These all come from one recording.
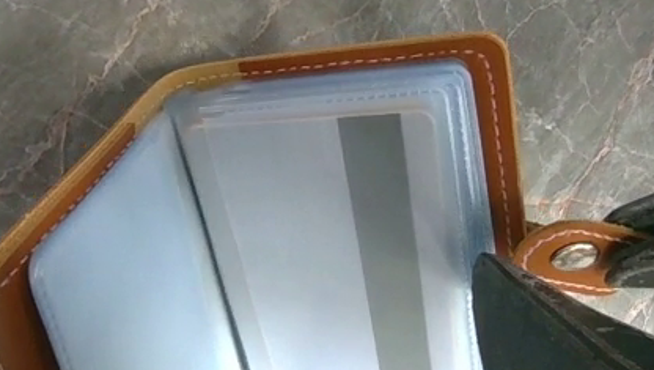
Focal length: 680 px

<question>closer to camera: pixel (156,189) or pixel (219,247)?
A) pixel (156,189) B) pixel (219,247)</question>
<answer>A</answer>
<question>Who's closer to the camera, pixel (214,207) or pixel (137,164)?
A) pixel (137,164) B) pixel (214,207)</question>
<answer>A</answer>
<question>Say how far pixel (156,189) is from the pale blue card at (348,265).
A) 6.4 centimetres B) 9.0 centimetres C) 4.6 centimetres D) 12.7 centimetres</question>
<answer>C</answer>
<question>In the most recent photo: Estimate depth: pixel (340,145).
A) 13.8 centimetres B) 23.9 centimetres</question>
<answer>A</answer>
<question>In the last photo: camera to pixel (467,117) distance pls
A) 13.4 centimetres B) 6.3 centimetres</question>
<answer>A</answer>
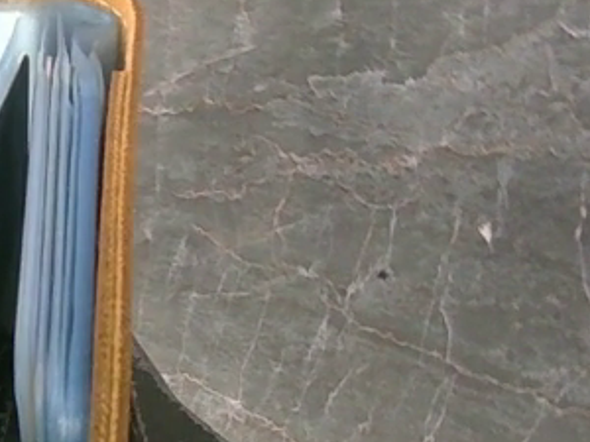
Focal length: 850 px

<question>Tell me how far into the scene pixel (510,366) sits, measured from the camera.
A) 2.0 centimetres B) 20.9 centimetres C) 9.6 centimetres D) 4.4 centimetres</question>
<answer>B</answer>
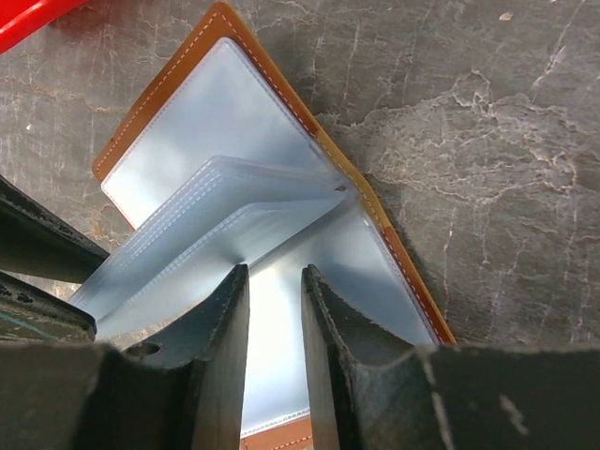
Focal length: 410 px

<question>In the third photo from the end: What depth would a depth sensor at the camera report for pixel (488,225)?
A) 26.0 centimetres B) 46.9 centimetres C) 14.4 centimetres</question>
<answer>C</answer>
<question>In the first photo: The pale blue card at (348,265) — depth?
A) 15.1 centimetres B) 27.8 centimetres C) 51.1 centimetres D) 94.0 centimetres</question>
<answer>A</answer>
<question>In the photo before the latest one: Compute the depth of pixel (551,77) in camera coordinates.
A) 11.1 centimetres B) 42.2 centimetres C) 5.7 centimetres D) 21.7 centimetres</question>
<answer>D</answer>
